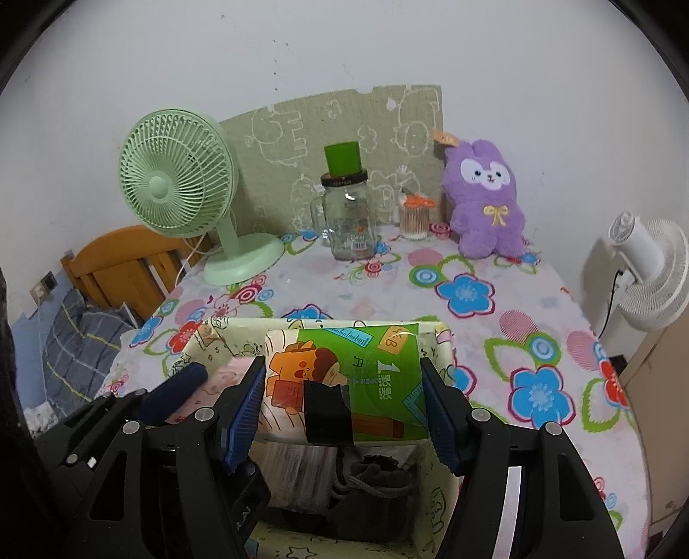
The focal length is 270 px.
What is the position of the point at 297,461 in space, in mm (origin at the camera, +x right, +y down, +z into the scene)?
(-28, 104, 141)

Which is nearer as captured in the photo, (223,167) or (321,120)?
(223,167)

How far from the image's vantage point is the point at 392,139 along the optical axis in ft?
1.399

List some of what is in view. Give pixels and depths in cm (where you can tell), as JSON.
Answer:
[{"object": "green tissue pack", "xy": [358, 366], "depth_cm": 10.2}, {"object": "flowered tablecloth", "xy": [530, 344], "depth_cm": 24.2}, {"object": "white fan", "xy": [646, 262]}, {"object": "cotton swab jar", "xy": [414, 217], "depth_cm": 43.5}, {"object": "grey drawstring pouch", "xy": [375, 477], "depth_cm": 12.8}, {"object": "green desk fan", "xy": [181, 185], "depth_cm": 29.1}]

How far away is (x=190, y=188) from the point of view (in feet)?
0.984

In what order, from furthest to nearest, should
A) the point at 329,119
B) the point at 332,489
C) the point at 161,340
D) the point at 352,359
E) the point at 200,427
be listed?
the point at 329,119, the point at 161,340, the point at 332,489, the point at 352,359, the point at 200,427

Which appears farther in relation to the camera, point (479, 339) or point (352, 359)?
point (479, 339)

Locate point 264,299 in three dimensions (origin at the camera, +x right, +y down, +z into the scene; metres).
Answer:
(-0.119, 0.008, 0.390)

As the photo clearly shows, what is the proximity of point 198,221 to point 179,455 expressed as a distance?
1.241ft

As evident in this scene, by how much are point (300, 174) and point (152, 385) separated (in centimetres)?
45.9

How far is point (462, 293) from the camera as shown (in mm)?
330

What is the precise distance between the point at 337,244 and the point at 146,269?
67.4 centimetres

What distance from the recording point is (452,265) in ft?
1.263

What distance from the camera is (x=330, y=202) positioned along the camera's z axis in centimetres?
38.4

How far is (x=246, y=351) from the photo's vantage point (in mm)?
215

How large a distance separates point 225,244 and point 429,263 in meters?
0.368

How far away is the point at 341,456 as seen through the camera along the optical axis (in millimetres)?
146

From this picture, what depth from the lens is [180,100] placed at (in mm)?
380
